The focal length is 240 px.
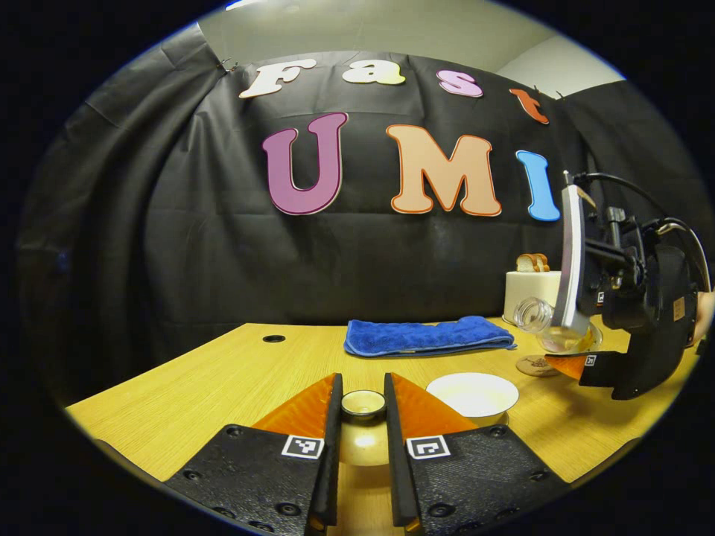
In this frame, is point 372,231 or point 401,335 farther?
point 372,231

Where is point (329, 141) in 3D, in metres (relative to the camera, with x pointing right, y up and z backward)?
(-0.080, 0.406, -0.582)

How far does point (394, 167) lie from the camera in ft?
1.98

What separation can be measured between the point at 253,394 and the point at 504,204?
78.8cm

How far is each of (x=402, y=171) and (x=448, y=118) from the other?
312mm

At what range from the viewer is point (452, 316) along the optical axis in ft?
2.02

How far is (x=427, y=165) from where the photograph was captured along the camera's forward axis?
601mm

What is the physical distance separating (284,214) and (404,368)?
526mm

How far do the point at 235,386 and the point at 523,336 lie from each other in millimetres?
572

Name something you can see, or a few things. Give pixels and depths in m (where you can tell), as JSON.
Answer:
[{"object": "round cork coaster", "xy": [535, 366], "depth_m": 0.263}, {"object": "white porcelain teacup", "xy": [471, 394]}, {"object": "folded blue cloth", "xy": [427, 335], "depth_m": 0.429}, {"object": "round glazed teacup lid", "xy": [363, 405]}]

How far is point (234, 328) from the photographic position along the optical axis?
62.7cm

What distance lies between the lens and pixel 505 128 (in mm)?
592

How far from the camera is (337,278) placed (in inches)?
24.72

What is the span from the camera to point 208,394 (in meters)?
0.22

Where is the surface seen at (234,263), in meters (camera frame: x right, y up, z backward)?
(-0.352, 0.018, -0.622)

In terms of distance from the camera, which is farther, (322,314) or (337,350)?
(322,314)

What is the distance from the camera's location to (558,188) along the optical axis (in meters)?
0.58
